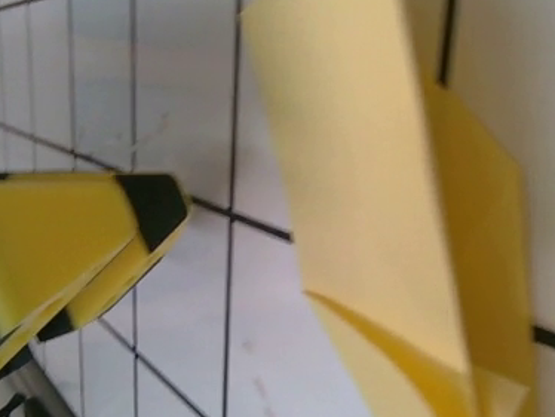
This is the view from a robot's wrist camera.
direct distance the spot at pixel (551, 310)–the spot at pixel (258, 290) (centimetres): 12.1
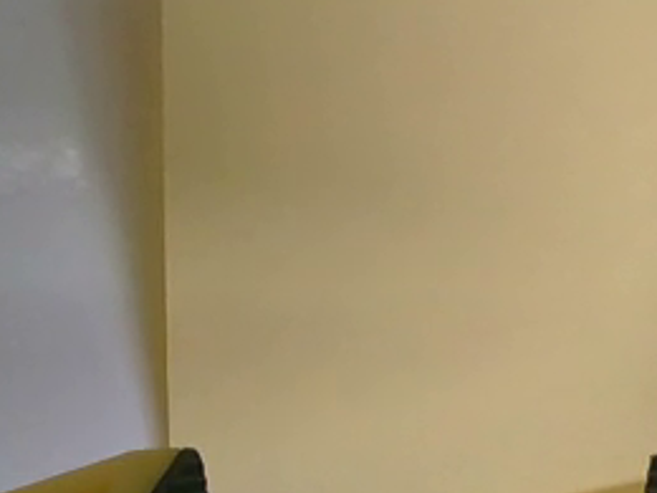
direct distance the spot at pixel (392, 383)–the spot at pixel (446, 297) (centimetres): 1.5
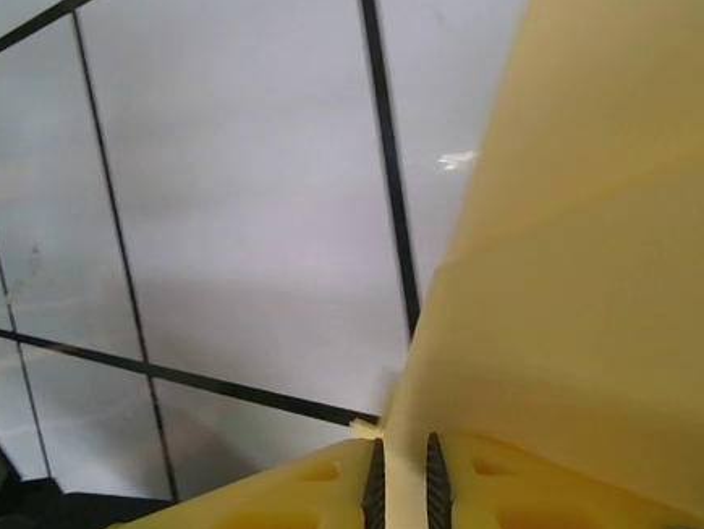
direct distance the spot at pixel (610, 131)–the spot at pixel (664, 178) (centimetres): 0.9
